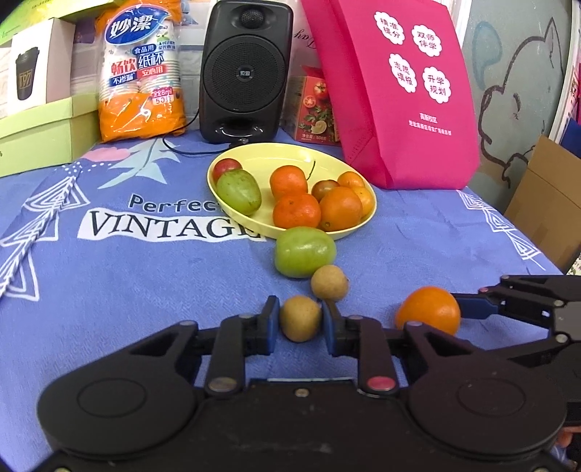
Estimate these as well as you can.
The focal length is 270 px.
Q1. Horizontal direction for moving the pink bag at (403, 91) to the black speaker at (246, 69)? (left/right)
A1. Left.

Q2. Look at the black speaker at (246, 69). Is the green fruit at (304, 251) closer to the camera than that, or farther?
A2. Closer.

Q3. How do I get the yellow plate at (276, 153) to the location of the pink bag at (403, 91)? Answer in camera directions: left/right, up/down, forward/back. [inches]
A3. Right: 7.4 in; up: 4.3 in; back: 0.1 in.

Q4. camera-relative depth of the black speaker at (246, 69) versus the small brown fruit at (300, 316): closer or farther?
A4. Farther.

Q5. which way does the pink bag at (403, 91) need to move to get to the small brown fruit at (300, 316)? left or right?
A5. Left.

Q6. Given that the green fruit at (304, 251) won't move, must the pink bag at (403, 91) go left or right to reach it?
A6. Left.

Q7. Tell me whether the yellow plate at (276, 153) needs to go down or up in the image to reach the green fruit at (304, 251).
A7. Down.

